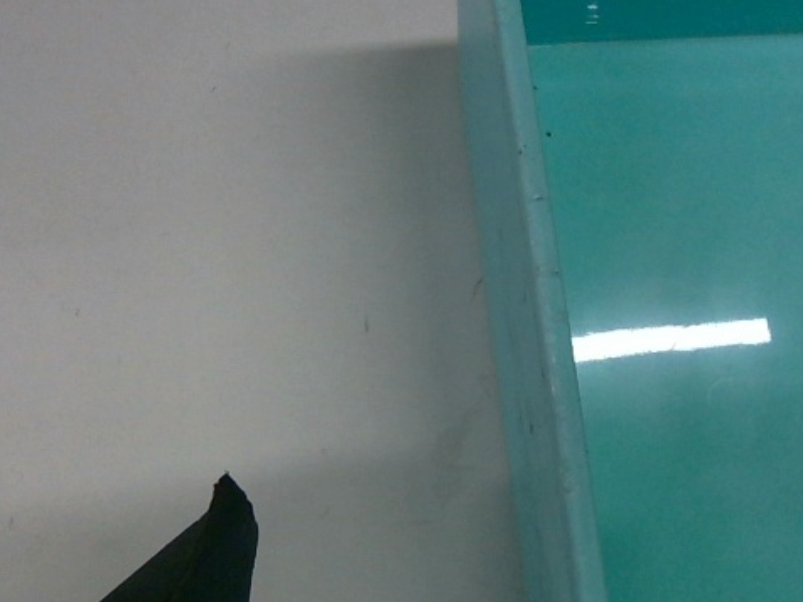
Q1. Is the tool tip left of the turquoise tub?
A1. yep

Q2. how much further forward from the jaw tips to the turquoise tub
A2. around 13.8 centimetres

